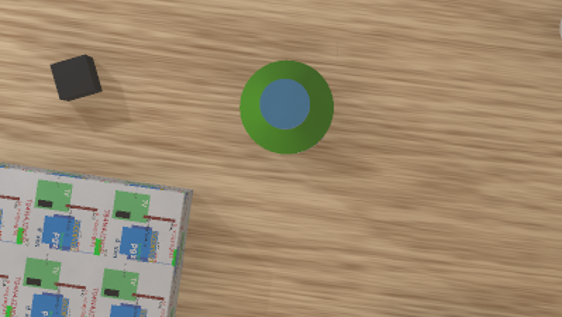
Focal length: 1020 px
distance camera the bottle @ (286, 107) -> 61 centimetres.
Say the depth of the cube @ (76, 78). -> 75 centimetres.
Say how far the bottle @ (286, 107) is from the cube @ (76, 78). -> 21 centimetres.
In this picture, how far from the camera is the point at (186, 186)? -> 77 centimetres.
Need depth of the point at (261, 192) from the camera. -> 77 centimetres.
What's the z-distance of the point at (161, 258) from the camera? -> 72 centimetres.
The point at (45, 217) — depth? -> 72 centimetres.
